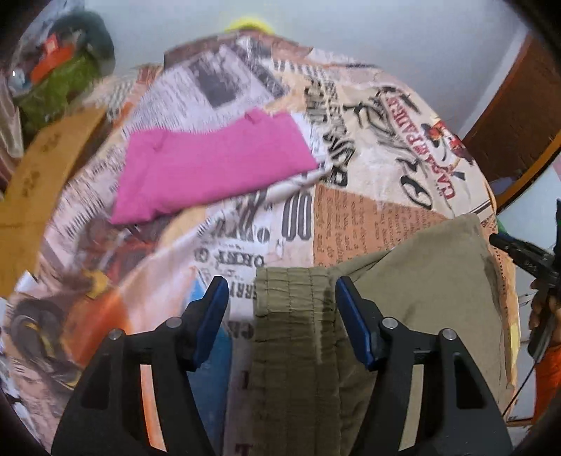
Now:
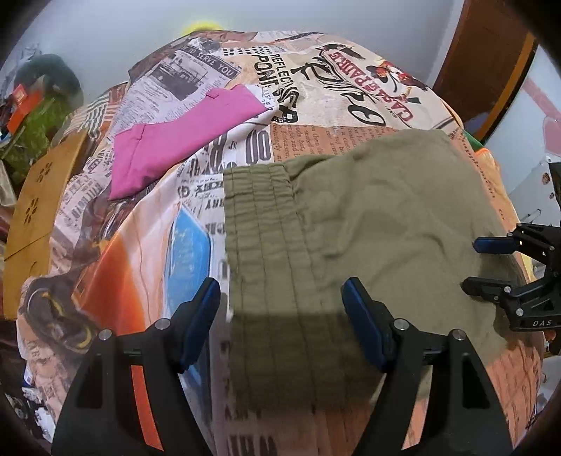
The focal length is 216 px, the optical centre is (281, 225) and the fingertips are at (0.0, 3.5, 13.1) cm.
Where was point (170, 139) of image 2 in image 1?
[194, 165]
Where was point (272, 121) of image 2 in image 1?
[319, 182]
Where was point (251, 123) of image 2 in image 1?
[297, 184]
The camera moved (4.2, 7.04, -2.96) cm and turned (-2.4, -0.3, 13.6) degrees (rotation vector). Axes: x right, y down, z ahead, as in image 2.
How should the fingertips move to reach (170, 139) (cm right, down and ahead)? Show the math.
Match in image 1: (194, 165)
Lens distortion: too large to triangulate
Depth ≈ 26.4 cm
Right of the camera ≈ -16.0 cm
Down from the camera ≈ -12.5 cm
Offset = (right, down, depth) − fingertips = (-16.0, -12.5, 26.4) − (0.0, 3.5, 13.1) = (-16.0, -16.0, 13.3) cm
Between the fingers? no
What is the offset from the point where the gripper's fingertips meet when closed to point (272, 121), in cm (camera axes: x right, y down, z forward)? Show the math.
Match in image 1: (319, 182)
Lens distortion: too large to triangulate
Depth ≈ 26.3 cm
Right of the camera ≈ -1.2 cm
Down from the camera ≈ -13.8 cm
Offset = (right, down, depth) − fingertips = (-1.2, -13.8, 26.3) − (0.0, 3.5, 13.1) = (-1.2, -17.3, 13.2) cm
Between the fingers? no
